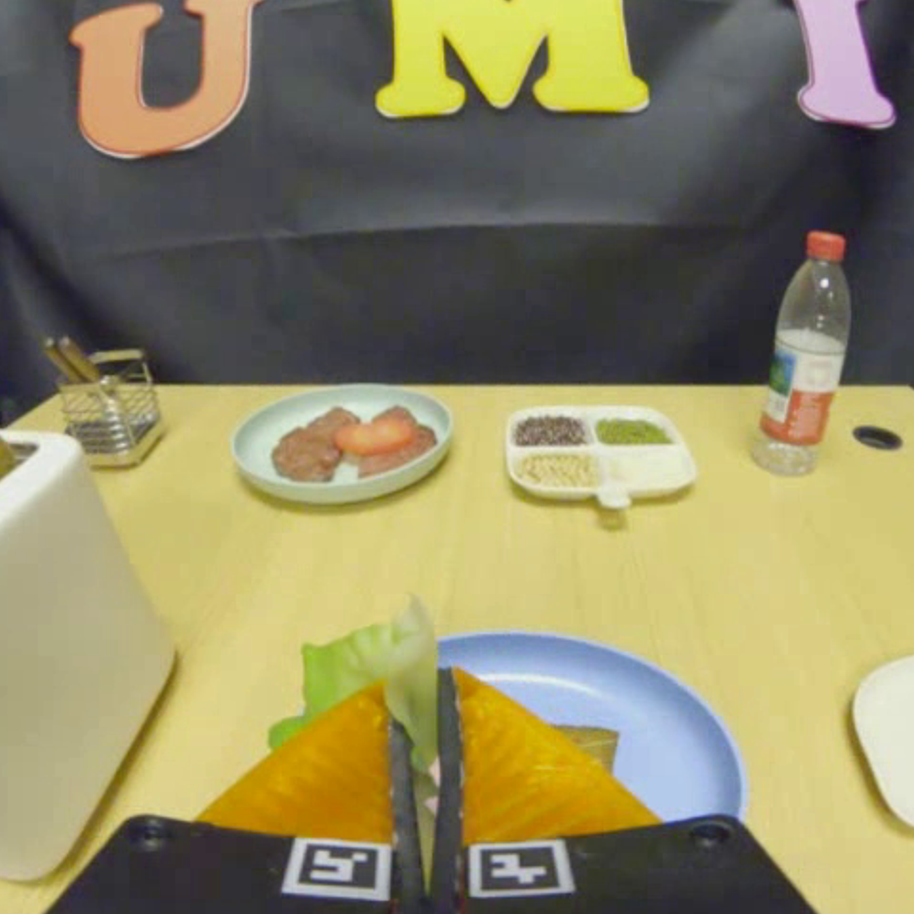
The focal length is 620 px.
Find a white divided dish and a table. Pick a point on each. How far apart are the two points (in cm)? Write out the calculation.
White divided dish: at (667, 467), depth ≈ 48.8 cm
Table: at (739, 568), depth ≈ 37.4 cm
Offset in the image plane ≈ 7.2 cm
Depth offset = 48.8 - 37.4 = 11.4 cm
Distance = √(offset in the image plane² + depth offset²) = √(7.2² + 11.4²) = 13.5 cm
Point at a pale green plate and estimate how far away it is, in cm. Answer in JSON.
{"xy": [282, 419], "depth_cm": 59.4}
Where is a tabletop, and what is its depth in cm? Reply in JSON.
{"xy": [876, 437], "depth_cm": 53.4}
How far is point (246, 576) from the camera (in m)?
0.393
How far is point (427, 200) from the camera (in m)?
0.739
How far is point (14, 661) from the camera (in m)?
0.169
